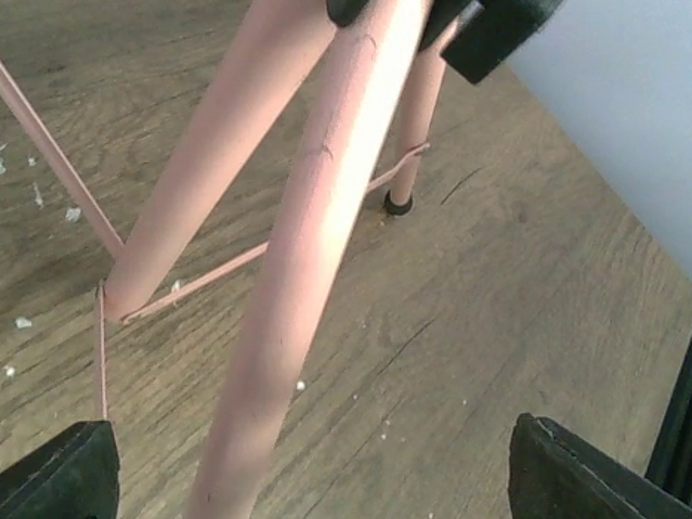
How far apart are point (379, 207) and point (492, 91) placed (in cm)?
23.5

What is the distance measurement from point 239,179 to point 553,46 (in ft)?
1.439

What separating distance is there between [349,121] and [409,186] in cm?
30.6

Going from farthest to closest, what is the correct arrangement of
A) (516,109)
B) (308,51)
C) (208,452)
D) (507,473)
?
(516,109) → (507,473) → (308,51) → (208,452)

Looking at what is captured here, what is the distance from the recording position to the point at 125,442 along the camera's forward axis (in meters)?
0.263

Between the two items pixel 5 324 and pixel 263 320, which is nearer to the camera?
pixel 263 320

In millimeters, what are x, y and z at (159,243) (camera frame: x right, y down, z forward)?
(-64, -6, 197)

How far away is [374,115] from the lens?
0.094 metres

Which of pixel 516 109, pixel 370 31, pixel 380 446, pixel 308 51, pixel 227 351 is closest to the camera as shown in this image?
pixel 370 31

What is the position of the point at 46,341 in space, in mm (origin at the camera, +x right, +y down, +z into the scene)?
(-139, 38, 262)

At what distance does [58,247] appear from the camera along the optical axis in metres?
0.283

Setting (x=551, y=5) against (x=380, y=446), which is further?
(x=380, y=446)

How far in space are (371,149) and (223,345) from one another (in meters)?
0.232

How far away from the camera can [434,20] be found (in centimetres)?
9.4

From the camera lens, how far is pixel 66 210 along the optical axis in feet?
0.964

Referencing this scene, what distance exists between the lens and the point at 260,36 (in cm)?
13.2

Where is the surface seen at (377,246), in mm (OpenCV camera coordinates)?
(21, -9, 402)

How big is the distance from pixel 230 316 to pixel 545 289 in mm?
277

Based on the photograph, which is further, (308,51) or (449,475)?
(449,475)

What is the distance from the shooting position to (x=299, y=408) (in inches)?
12.51

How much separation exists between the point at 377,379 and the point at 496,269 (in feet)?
0.516

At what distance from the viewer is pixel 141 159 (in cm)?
33.1

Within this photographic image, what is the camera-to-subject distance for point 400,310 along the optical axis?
387 mm
